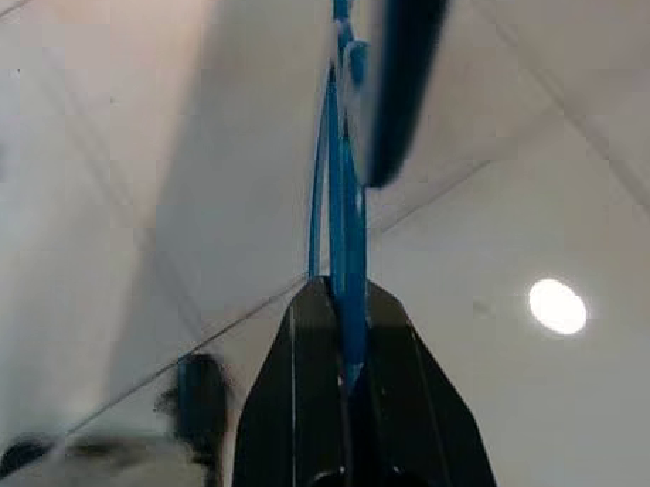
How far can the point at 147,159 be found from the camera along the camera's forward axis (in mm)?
715

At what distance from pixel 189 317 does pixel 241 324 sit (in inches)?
2.50

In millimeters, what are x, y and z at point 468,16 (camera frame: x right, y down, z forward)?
(189, -301, 757)

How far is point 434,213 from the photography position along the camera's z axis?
700 millimetres

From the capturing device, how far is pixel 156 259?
692mm

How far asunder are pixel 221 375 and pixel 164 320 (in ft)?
0.310

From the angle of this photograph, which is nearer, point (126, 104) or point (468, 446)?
point (468, 446)

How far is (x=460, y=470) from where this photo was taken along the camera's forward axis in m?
0.070

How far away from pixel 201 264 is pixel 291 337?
0.626 m

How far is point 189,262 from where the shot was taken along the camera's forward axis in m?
0.693

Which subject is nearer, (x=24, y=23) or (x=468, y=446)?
(x=468, y=446)

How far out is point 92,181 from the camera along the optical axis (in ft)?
2.317

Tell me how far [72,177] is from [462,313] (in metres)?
0.507

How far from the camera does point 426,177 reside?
706 mm

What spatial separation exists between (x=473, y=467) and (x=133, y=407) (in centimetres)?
67.4

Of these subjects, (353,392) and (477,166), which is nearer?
(353,392)

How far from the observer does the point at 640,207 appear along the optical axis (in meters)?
0.736

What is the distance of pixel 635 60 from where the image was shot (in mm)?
802

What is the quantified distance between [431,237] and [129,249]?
14.45 inches

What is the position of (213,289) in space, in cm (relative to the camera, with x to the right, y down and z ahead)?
(-13.5, 5.5, 68.8)

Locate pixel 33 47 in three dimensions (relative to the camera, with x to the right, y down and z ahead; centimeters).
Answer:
(-38.9, -26.2, 73.3)
